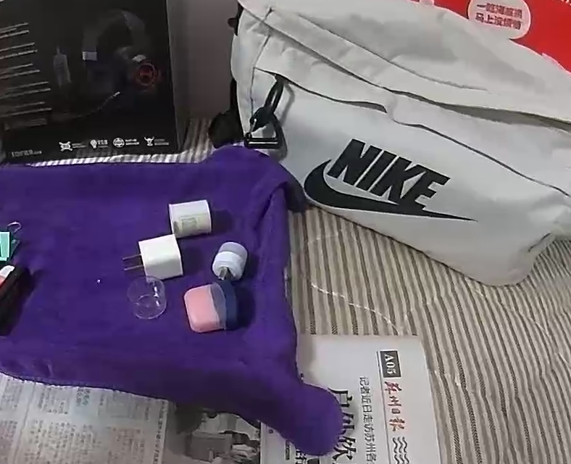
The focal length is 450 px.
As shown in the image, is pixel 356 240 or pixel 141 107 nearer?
pixel 356 240

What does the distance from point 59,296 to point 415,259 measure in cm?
30.1

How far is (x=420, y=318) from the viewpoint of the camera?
334 millimetres

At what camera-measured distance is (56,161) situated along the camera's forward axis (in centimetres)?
46.6

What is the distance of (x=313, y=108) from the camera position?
35.6 cm

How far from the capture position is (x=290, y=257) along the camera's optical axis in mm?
371

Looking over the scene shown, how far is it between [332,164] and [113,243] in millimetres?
194

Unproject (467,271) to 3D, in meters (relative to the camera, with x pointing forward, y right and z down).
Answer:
(0.369, 0.160, 0.027)

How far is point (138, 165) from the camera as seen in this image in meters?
0.393

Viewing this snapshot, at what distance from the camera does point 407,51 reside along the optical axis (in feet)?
1.144

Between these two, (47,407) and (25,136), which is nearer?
(47,407)

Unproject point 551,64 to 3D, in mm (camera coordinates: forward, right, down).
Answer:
(320, 230, -159)

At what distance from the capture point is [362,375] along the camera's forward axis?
0.283 meters

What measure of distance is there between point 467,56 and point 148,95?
30.2 centimetres

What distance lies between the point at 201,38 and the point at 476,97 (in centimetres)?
31.1

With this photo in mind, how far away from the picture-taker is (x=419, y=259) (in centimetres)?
38.7

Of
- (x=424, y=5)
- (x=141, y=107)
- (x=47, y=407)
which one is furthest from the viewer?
(x=141, y=107)

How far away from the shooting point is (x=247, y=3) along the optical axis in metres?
0.344

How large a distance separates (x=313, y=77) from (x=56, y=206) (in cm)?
26.3

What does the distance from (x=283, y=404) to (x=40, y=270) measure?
0.233 meters

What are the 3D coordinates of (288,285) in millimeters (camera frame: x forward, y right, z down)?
(344, 2, 41)

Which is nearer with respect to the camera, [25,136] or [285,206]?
[285,206]

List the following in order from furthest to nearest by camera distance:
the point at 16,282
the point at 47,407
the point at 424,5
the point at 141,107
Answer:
the point at 141,107
the point at 424,5
the point at 16,282
the point at 47,407
